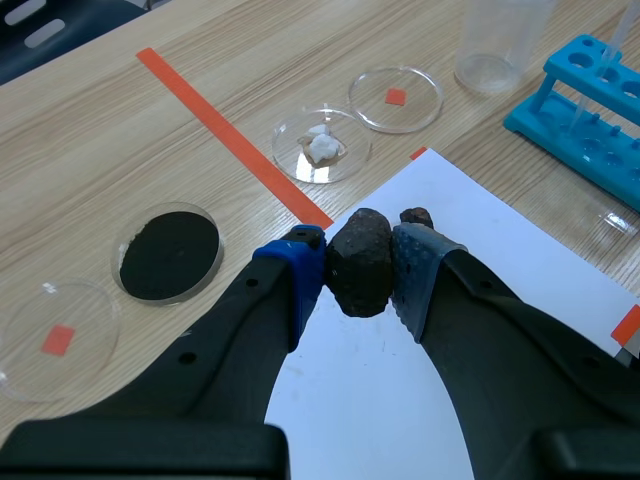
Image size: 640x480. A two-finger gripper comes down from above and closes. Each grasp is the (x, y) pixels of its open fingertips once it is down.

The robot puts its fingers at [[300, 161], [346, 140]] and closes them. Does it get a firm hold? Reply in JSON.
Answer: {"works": true}

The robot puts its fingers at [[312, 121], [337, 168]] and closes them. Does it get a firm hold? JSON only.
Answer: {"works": true}

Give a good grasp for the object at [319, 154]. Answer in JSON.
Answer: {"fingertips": [[286, 158], [356, 136]]}

